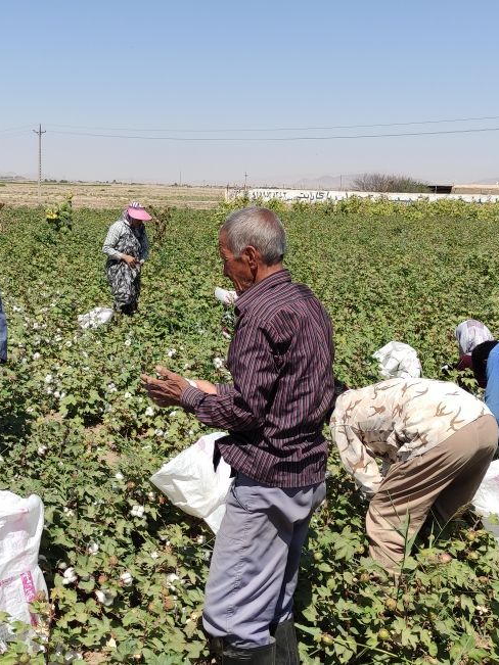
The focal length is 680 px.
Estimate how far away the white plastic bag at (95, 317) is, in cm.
643.8
